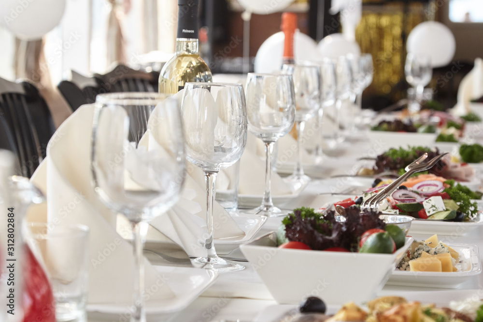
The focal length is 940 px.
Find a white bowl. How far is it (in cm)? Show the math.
Position in the image: (319, 271)
Endpoints: (248, 261), (389, 275)
Span in pixels = sqrt((389 - 248)^2 + (275 - 261)^2) = 142 px
True span: about 14.5 cm
Distance = focal length * true span / span in pixels = 940 * 14.5 / 142 = 96.0 cm
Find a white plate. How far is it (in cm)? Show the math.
Position in the image: (178, 286)
Endpoints: (90, 315), (217, 274)
Span in pixels = sqrt((217 - 90)^2 + (315 - 274)^2) = 133 px
True span: about 14.1 cm
Distance = focal length * true span / span in pixels = 940 * 14.1 / 133 = 99.7 cm
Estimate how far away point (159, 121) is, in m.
0.822
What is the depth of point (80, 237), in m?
0.847
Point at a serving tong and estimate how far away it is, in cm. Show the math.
Position in the image: (399, 180)
Endpoints: (361, 209), (447, 152)
Span in pixels = sqrt((447 - 361)^2 + (209 - 152)^2) = 103 px
True span: about 14.0 cm
Distance = focal length * true span / span in pixels = 940 * 14.0 / 103 = 127.8 cm
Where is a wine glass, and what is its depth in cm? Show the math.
Position in the image: (214, 145)
Endpoints: (213, 82), (214, 269)
Span in pixels = sqrt((214 - 213)^2 + (269 - 82)^2) = 187 px
True span: about 21.9 cm
Distance = focal length * true span / span in pixels = 940 * 21.9 / 187 = 110.1 cm
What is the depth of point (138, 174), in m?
0.822
